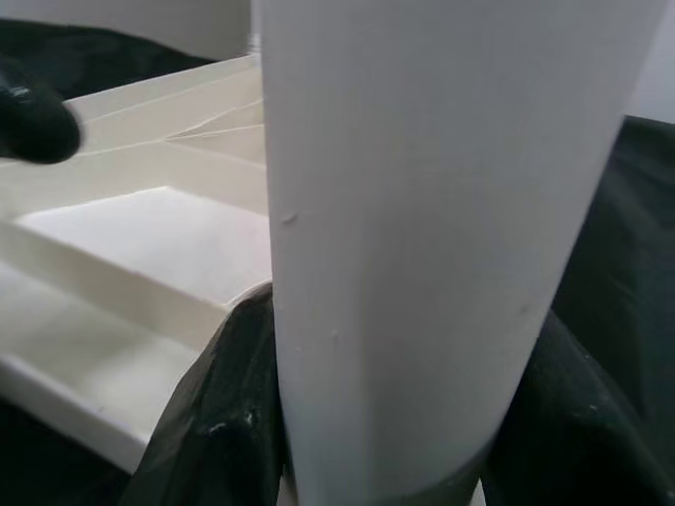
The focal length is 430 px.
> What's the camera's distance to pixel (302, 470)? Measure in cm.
I'd say 6.4 centimeters.
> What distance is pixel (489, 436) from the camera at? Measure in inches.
2.4 inches, roughly.
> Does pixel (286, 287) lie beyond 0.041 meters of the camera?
yes
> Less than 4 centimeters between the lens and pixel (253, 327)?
no
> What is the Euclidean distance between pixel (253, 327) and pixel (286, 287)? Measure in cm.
My estimate is 1.4 centimeters.
